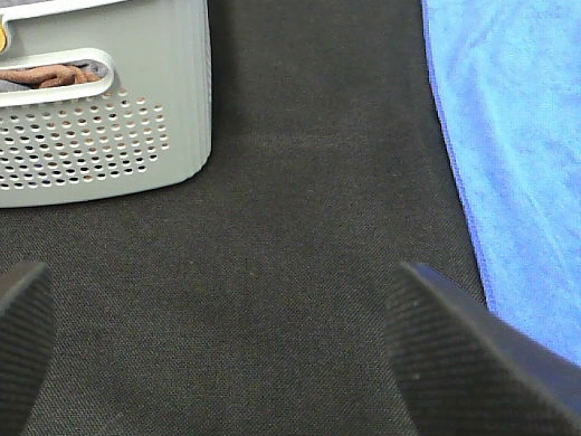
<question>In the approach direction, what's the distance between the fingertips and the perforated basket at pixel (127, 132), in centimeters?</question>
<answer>Approximately 26.7 centimeters.</answer>
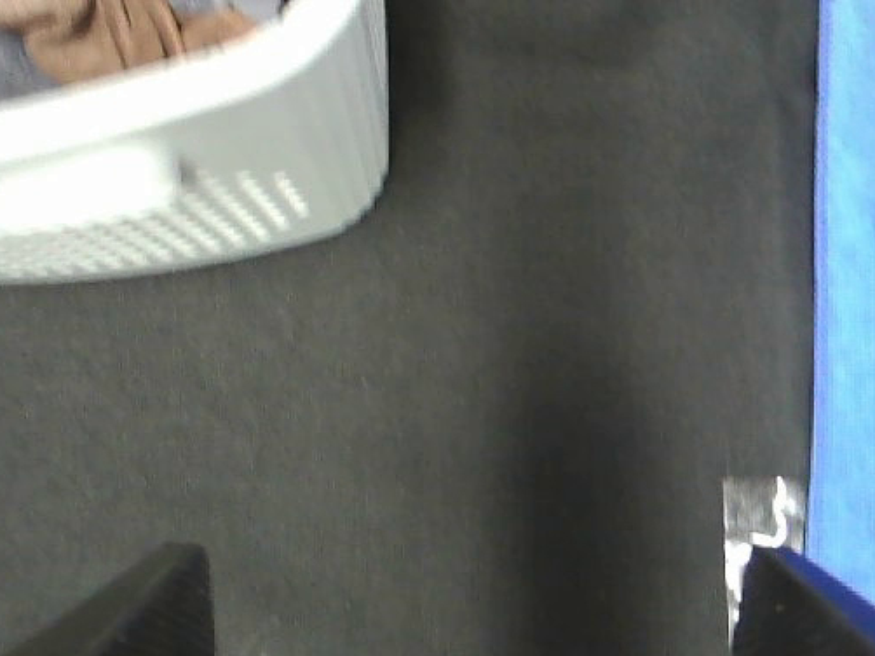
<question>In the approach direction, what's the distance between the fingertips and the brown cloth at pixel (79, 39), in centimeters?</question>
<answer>Approximately 28.1 centimeters.</answer>
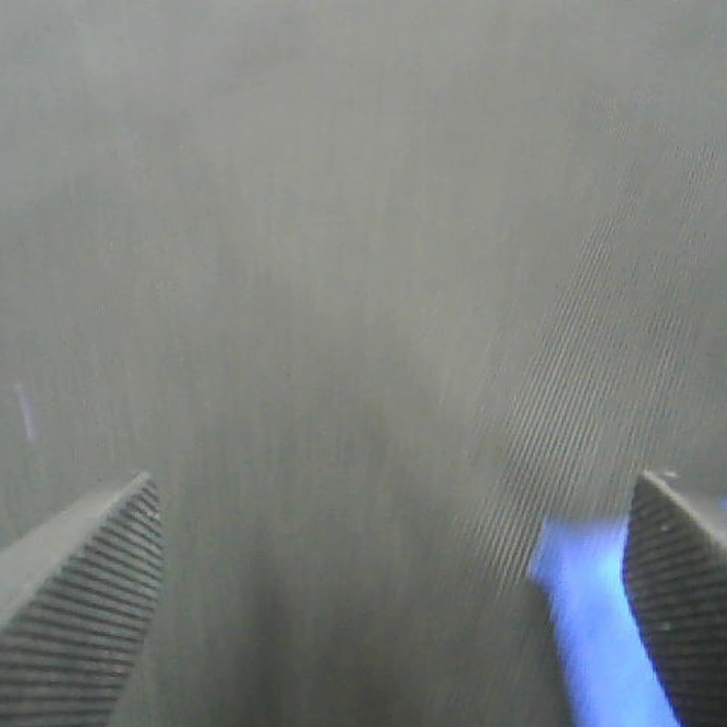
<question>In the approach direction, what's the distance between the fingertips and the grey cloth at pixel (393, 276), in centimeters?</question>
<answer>Approximately 21.9 centimeters.</answer>
